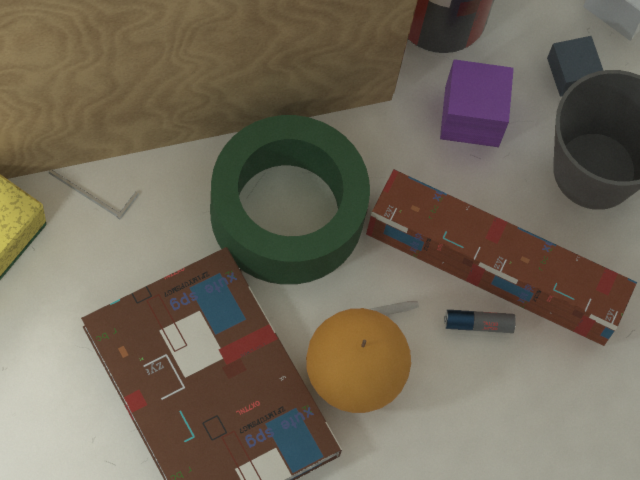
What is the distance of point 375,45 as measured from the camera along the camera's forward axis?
128.1 cm

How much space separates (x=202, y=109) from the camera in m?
1.306

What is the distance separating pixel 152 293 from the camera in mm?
1286

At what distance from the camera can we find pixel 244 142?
51.32 inches

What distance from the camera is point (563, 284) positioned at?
1.283 meters

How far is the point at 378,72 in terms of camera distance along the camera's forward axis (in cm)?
132.5

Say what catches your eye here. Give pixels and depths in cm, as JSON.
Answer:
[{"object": "book", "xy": [210, 378], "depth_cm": 126.6}]

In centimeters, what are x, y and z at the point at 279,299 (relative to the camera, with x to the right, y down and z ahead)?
(-3.0, 4.3, 131.3)

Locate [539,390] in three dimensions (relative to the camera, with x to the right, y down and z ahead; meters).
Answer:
(0.159, 0.109, 1.302)

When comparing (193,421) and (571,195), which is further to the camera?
(571,195)

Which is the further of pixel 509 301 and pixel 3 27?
pixel 509 301

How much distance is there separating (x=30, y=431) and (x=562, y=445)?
0.377 metres

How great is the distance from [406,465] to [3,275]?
1.051 feet

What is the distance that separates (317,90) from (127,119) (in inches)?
5.63

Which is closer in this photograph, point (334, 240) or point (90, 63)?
point (90, 63)

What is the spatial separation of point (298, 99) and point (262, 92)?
3.8 cm

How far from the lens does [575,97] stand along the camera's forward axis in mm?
1318

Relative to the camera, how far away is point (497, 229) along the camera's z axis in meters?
1.294
